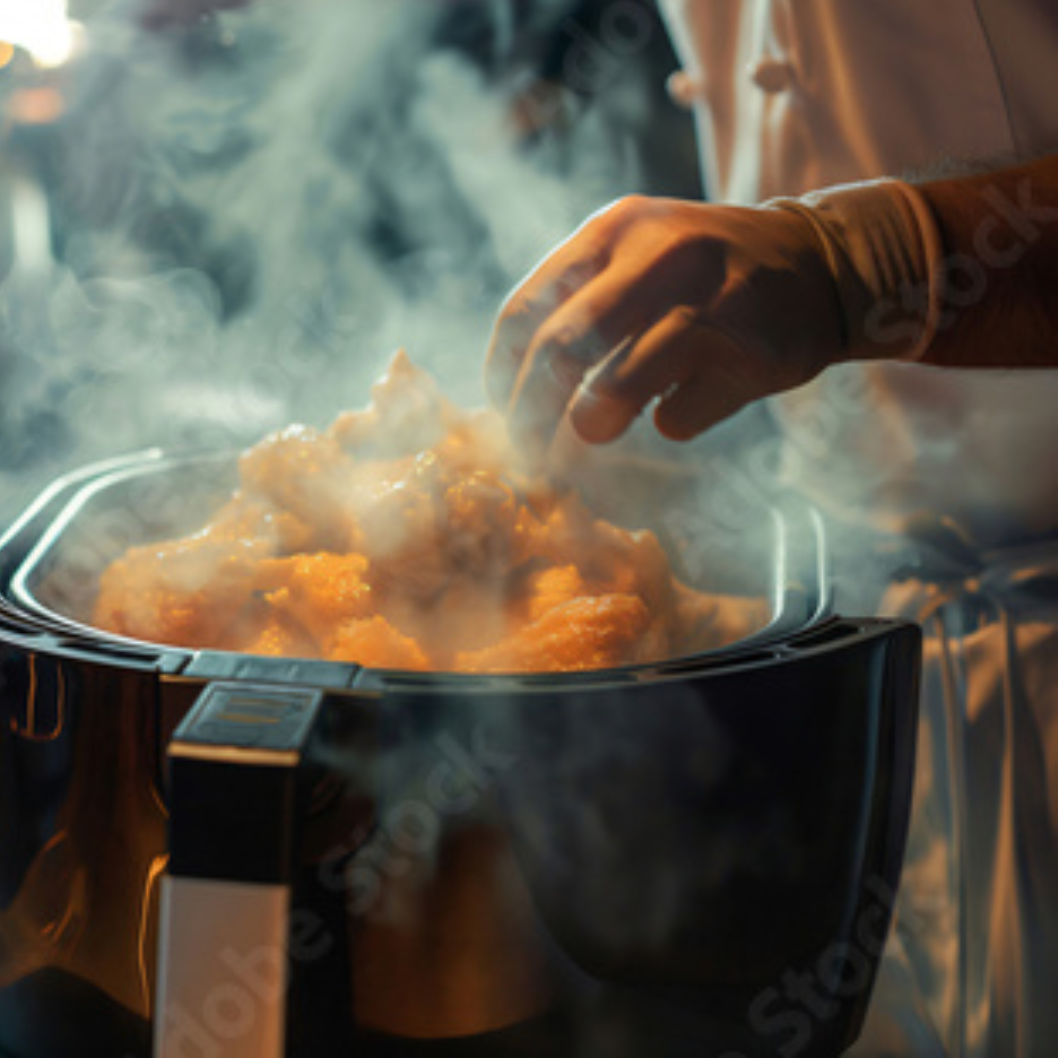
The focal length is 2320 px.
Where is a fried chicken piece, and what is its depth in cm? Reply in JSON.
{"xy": [571, 639], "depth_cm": 64.0}
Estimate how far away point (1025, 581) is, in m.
0.796
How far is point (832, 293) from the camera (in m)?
0.705
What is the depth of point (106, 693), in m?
0.566
